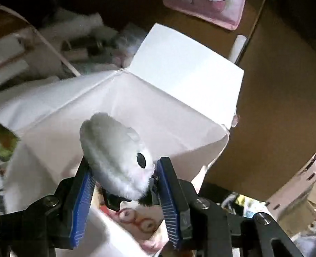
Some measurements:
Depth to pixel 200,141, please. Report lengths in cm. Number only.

26.5

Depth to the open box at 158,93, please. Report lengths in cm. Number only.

24.9

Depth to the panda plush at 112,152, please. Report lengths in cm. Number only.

10.5

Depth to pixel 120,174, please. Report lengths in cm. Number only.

10.4

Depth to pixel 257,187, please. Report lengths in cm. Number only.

70.1

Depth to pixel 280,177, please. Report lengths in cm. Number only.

64.6

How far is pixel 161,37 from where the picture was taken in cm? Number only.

23.9

